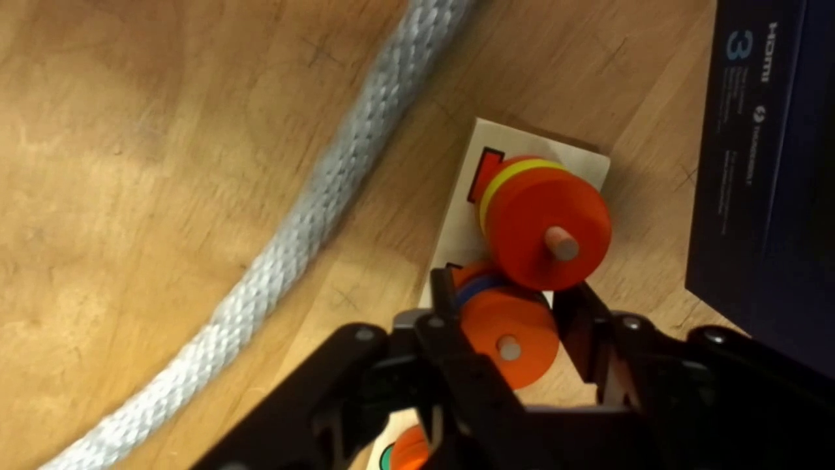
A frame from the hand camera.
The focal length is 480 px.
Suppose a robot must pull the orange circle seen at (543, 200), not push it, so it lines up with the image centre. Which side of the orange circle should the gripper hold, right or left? left
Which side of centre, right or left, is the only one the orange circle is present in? right
